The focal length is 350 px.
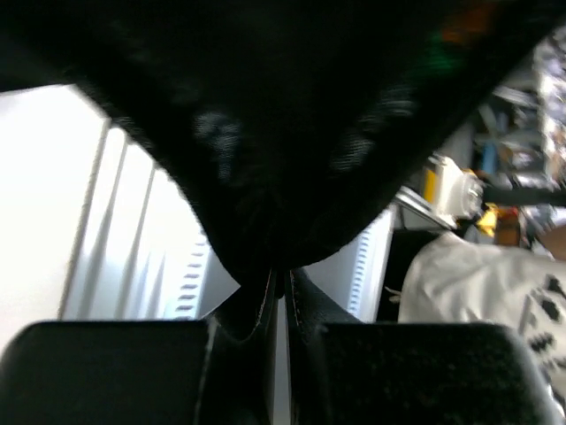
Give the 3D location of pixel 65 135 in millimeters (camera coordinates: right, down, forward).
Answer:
(-163, -61, 255)

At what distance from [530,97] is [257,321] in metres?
3.310

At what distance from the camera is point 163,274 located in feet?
1.076

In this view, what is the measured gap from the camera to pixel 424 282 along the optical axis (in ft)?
3.342

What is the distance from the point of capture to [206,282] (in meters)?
0.368

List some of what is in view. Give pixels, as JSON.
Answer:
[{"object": "black fabric", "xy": [265, 133]}]

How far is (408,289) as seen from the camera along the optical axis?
1.036m

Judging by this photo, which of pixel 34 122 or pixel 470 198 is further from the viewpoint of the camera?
pixel 470 198

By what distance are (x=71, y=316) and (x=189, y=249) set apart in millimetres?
116

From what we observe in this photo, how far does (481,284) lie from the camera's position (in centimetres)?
94.5

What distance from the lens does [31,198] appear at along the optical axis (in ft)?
0.796

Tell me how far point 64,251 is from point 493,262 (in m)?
1.039

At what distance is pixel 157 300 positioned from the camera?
32.6 cm

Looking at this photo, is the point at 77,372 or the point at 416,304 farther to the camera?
the point at 416,304

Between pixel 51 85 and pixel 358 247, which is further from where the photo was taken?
pixel 358 247

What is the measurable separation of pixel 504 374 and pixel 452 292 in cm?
105.7

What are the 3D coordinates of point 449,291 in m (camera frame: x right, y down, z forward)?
(0.464, 0.208, 0.971)

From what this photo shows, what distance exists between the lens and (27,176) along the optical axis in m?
0.240
